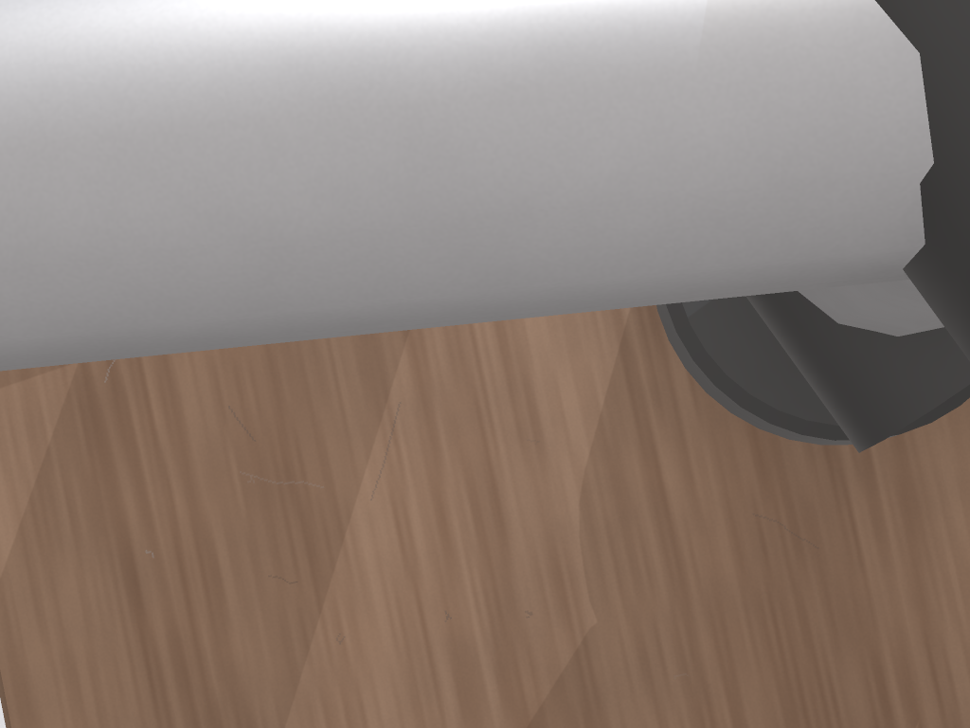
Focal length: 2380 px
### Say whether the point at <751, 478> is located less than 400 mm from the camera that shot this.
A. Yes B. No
B. No

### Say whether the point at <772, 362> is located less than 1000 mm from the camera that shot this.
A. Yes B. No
A. Yes

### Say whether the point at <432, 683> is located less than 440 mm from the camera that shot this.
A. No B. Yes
A. No

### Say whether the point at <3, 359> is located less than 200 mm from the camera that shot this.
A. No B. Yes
A. No

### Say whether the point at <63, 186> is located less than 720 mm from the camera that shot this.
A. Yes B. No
A. Yes

